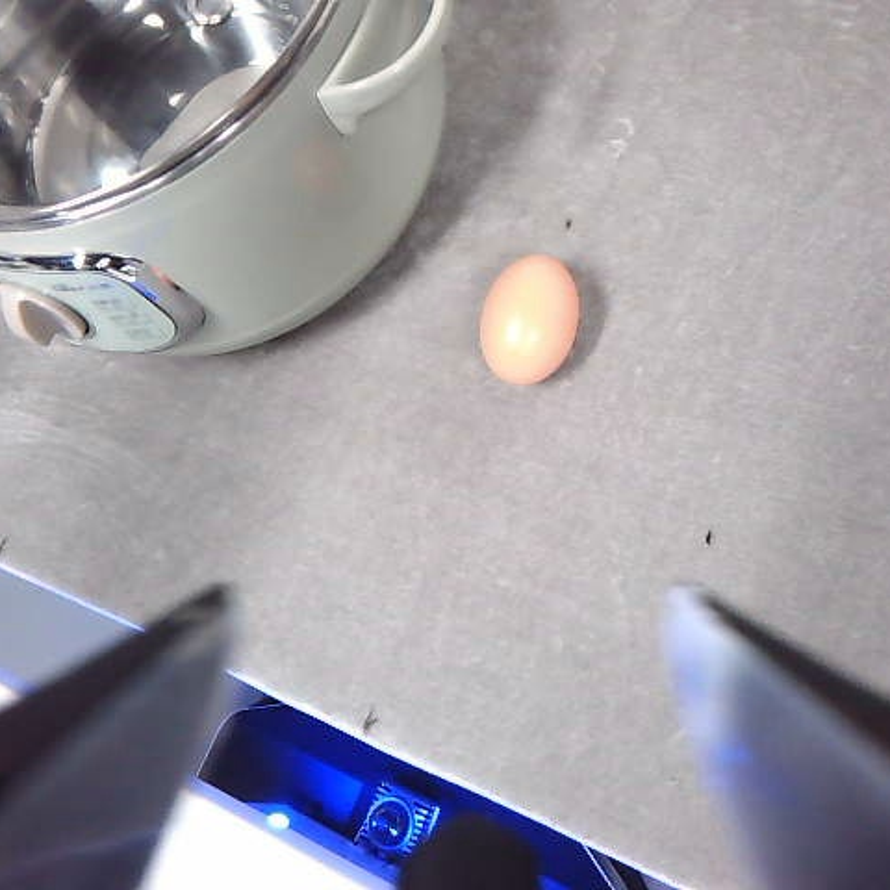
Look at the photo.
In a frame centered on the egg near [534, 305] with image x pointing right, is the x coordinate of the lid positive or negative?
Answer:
Negative.
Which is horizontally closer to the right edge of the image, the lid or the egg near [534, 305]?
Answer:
The egg.
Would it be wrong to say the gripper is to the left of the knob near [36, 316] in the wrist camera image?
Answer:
Yes.
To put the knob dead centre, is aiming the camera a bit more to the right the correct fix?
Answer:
No.
